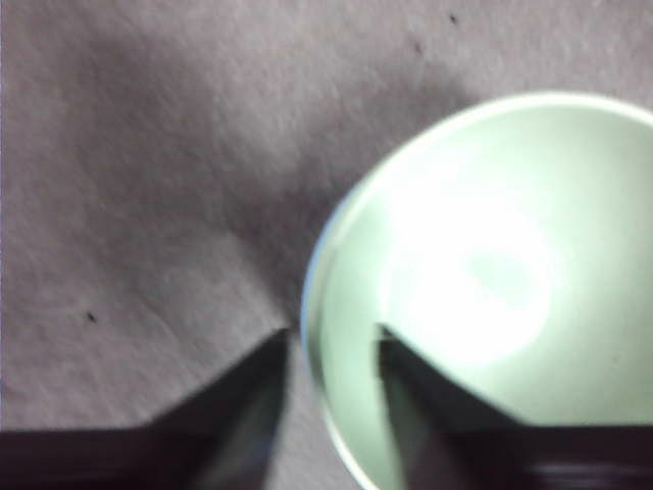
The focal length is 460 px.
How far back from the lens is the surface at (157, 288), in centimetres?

20.5 cm

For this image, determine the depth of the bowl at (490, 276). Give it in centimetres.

20.8 cm

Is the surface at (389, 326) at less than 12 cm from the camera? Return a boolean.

false

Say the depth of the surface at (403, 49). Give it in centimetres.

23.0 cm

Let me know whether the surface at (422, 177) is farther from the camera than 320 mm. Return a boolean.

false

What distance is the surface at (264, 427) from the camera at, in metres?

0.099 m

